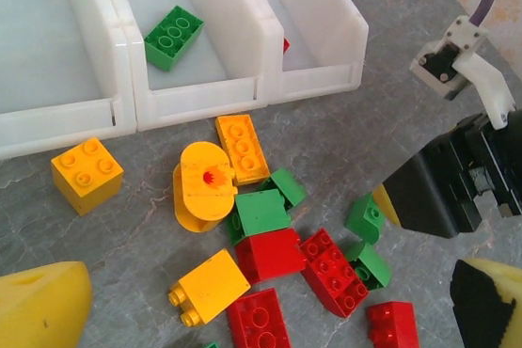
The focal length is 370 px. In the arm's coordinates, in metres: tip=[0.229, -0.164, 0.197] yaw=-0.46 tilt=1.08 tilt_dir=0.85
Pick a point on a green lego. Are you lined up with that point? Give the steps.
Green lego: pixel (174, 36)
Where the gripper would land if it went straight down: (148, 338)
Gap right in the picture ≈ -0.019 m (as if seen from straight overhead; perspective puts the point's pixel right of the landing spot)
Gap up in the picture ≈ 0.251 m
Picture right, in the arm's axes = (cos(yaw), sin(yaw)) = (cos(-0.46), sin(-0.46)) = (0.896, -0.444)
Picture up, in the arm's axes = (-sin(yaw), cos(yaw)) = (0.444, 0.896)
Move = gap right × picture right + gap up × picture up = -0.019 × (0.896, -0.444) + 0.251 × (0.444, 0.896) = (0.094, 0.233) m
Target = tip + move = (0.229, -0.164) + (0.094, 0.233) = (0.323, 0.069) m
Length of the move = √(0.094² + 0.233²) = 0.251 m
Lined up (within 0.02 m)? 0.251 ≥ 0.02, so no
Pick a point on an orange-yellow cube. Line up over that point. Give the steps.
Orange-yellow cube: pixel (86, 172)
Where the gripper would land if it went straight down: (148, 338)
Gap right in the picture ≈ -0.060 m
Gap up in the picture ≈ 0.089 m
Picture right, in the arm's axes = (cos(yaw), sin(yaw)) = (cos(-0.46), sin(-0.46)) = (0.896, -0.444)
Picture up, in the arm's axes = (-sin(yaw), cos(yaw)) = (0.444, 0.896)
Move = gap right × picture right + gap up × picture up = -0.060 × (0.896, -0.444) + 0.089 × (0.444, 0.896) = (-0.014, 0.106) m
Target = tip + move = (0.229, -0.164) + (-0.014, 0.106) = (0.215, -0.058) m
Length of the move = √((-0.014)² + 0.106²) = 0.107 m
Lined up already (within 0.02 m)? 0.107 ≥ 0.02, so no
